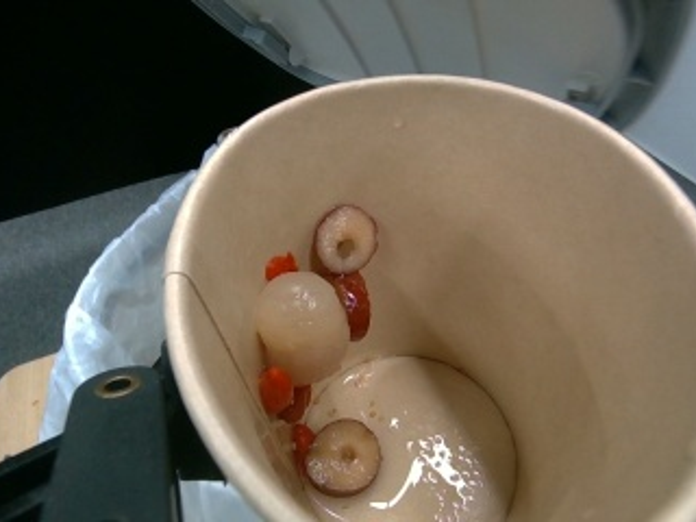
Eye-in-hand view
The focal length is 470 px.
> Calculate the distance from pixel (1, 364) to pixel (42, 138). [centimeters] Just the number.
56.5
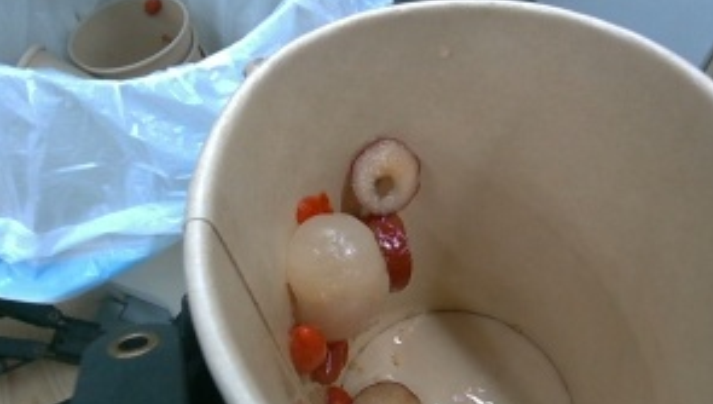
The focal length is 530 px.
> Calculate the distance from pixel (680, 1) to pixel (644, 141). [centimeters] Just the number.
157.5
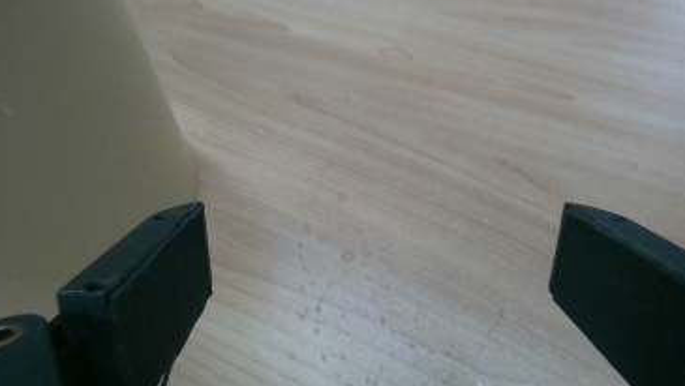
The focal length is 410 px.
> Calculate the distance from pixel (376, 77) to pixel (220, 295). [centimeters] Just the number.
14.7
